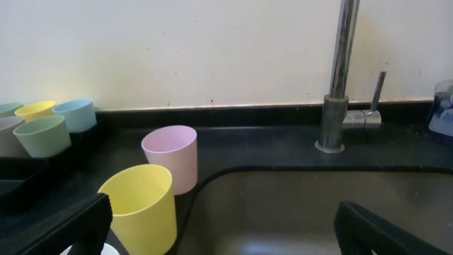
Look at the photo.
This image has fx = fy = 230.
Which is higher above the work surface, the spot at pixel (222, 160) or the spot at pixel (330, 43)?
The spot at pixel (330, 43).
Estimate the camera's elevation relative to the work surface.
Approx. 9.5in.
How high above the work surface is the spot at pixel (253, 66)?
Approx. 4.9in.
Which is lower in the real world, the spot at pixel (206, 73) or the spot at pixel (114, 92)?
The spot at pixel (114, 92).
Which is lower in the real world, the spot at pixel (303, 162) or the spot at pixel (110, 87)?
The spot at pixel (303, 162).
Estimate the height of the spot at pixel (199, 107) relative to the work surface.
Approx. 1.8in.
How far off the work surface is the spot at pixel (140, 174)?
Approx. 3.1in.
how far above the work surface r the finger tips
Approx. 6.6in.
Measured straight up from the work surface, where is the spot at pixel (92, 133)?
Approx. 0.9in.
